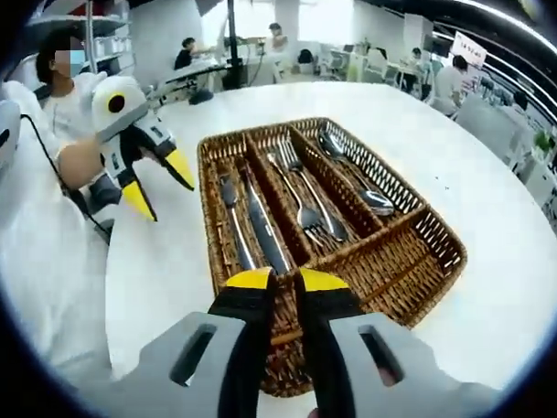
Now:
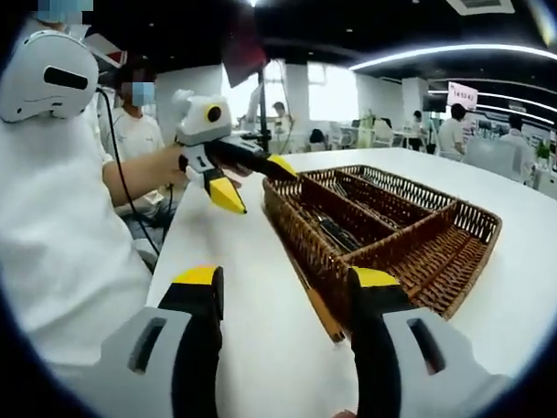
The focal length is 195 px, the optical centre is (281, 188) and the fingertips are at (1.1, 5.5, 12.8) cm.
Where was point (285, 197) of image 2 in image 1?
[227, 160]
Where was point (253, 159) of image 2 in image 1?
[157, 155]
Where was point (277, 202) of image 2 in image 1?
[208, 178]
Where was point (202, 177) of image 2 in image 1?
[117, 183]
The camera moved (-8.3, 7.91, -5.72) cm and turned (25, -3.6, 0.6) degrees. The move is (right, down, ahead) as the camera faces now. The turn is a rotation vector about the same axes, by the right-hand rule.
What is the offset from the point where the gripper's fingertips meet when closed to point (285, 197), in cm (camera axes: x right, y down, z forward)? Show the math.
Match in image 1: (227, 160)
Lens distortion: small
Without the rotation = (227, 160) rotated by (-25, 3.6, -0.6) degrees = (239, 247)
Disparity in y = 247 - 197 = 50 px
Pixels from centre = 247 - 188 = 59 px
Depth = (focal length * move down - pixels from centre * move ahead) / disparity = (195 * 7.91 - 59 * (-5.72)) / 50 = (1542.45 - (-337.48)) / 50 = 1879.93 / 50 = 37.6 cm
Right of the camera = (x - centre x) * depth / focal length = (285 - 281) * 37.6 / 195 = 0.8 cm
Down from the camera = (y - centre y) * depth / focal length = (197 - 188) * 37.6 / 195 = 1.7 cm
From the fingertips = (right, down, depth) - fingertips = (0.8, 1.7, 37.6) - (1.1, 5.5, 12.8) = (-0.3, -3.8, 24.8) cm
Between the fingers? no
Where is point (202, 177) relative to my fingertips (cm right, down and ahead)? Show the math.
Match in image 1: (117, 183)
Lens distortion: significant, but it mostly cancels in the depth
Without the rotation = (117, 183) rotated by (-25, 3.6, -0.6) degrees = (124, 273)
Disparity in y = 273 - 177 = 96 px
Pixels from centre = 273 - 188 = 85 px
Depth = (focal length * move down - pixels from centre * move ahead) / disparity = (195 * 7.91 - 85 * (-5.72)) / 96 = (1542.45 - (-486.2)) / 96 = 2028.65 / 96 = 21.1 cm
Right of the camera ~ -9.1 cm
Down from the camera ~ -1.2 cm
From the fingertips = (right, down, depth) - fingertips = (-9.1, -1.2, 21.1) - (1.1, 5.5, 12.8) = (-10.2, -6.7, 8.3) cm
Between the fingers? no
